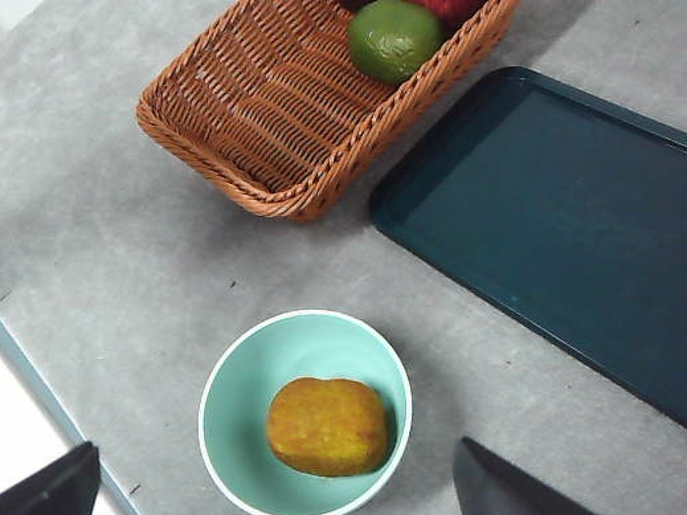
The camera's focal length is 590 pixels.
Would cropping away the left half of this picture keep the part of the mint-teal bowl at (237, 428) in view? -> no
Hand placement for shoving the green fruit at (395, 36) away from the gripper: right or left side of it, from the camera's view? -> left
